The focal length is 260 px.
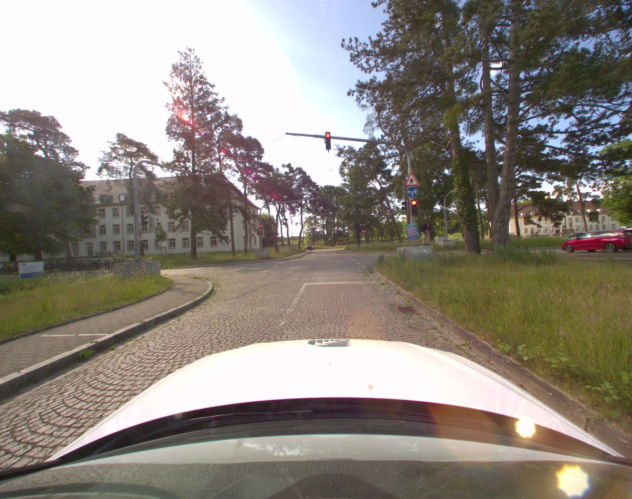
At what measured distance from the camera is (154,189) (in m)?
44.3

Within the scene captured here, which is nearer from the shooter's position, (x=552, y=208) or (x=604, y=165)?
(x=604, y=165)

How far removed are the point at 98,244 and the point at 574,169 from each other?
2912 inches

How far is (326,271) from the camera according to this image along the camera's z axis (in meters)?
14.0

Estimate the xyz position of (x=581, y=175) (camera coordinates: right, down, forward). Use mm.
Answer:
(15573, -4301, 14372)

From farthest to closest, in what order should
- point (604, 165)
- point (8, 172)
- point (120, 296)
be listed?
point (8, 172)
point (604, 165)
point (120, 296)

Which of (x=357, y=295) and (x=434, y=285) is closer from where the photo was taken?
(x=434, y=285)

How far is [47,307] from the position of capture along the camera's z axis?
6.39m

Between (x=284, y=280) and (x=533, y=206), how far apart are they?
36.4 m

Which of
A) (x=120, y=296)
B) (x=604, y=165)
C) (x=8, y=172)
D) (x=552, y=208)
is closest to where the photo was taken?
(x=120, y=296)

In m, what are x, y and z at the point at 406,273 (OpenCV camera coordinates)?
(3.16, 0.82, 8.83)

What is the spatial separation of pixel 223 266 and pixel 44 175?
2009 centimetres

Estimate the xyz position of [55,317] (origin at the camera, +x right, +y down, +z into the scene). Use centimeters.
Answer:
(-558, 143, 577)

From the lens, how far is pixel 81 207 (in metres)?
29.6

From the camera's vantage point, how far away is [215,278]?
15.1 m

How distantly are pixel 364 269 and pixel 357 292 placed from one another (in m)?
6.48

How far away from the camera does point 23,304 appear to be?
6629 millimetres

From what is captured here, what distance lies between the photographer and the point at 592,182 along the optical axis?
534 inches

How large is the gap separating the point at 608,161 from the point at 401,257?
10.9m

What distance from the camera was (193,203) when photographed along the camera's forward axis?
26118mm

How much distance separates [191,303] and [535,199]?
137 feet

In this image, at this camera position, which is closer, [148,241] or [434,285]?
[434,285]

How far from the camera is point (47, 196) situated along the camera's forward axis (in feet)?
80.7
